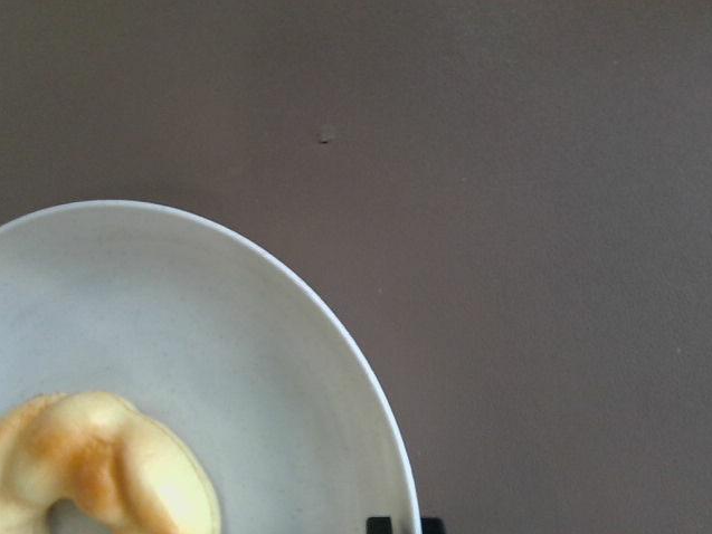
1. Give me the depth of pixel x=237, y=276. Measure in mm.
151
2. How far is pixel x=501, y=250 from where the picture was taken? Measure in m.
0.160
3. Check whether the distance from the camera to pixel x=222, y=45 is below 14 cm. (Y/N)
N.
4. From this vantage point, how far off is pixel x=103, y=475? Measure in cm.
12.9
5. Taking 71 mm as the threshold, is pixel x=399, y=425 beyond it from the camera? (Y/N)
Y.
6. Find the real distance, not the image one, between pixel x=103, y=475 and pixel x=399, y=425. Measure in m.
0.084
